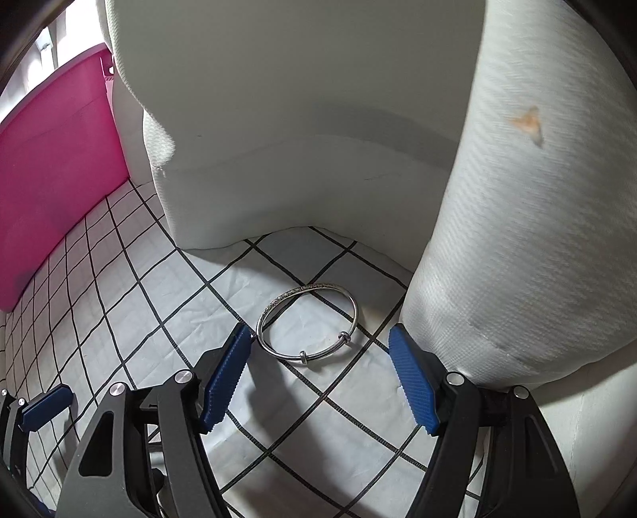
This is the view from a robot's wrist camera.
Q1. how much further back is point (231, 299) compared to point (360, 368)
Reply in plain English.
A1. The front-to-back separation from point (360, 368) back to point (231, 299) is 0.022m.

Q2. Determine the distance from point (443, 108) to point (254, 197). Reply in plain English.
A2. From point (443, 108) to point (254, 197) it is 0.104m.

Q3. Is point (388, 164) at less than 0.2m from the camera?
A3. yes

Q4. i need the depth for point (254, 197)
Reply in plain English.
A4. Relative to the camera, point (254, 197) sits at a depth of 0.128m.

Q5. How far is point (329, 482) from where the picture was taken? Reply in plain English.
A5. Looking through the camera, point (329, 482) is about 0.080m away.

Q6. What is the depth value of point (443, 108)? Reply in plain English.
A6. Along the camera's viewing axis, point (443, 108) is 0.067m out.

